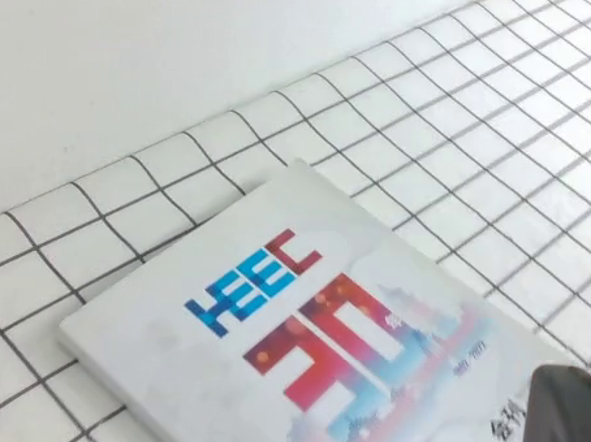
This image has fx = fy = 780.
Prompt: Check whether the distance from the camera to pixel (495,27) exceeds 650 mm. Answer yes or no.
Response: yes

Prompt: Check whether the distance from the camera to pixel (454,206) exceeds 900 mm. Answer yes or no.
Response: no

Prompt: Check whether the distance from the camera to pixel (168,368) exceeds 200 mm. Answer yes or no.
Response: yes

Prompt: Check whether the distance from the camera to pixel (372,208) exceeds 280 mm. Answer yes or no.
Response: yes

